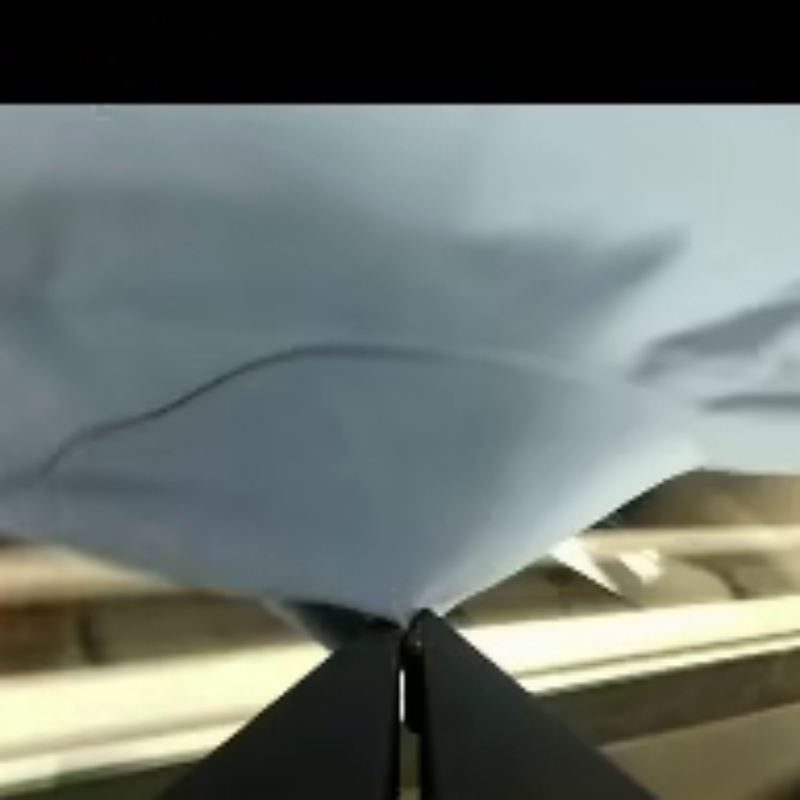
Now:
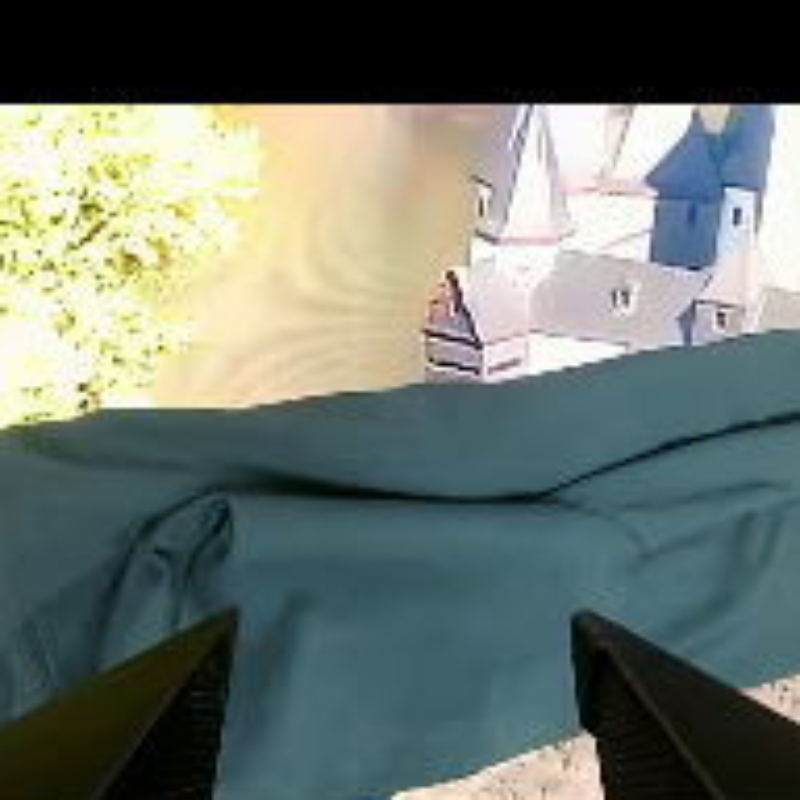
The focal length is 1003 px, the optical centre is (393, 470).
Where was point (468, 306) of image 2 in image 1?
out of view
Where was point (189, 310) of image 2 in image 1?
out of view
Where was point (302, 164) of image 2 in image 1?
out of view
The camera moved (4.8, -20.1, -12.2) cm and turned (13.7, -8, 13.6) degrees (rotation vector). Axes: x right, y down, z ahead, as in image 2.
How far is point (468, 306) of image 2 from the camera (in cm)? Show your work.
Match in image 1: out of view, so can't triangulate
Depth by eye ~ 35.1 cm
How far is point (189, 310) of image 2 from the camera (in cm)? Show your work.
Match in image 1: out of view, so can't triangulate
Depth by eye ~ 30.5 cm
